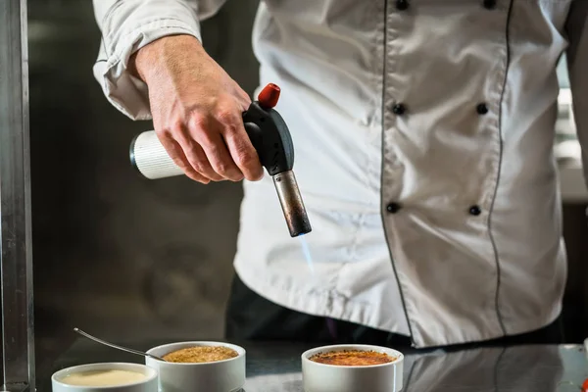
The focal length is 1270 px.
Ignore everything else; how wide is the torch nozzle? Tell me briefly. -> The torch nozzle: about 0.018 meters.
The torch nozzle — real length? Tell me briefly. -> My estimate is 0.055 meters.
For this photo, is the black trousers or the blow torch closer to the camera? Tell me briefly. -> Pretty sure it's the blow torch.
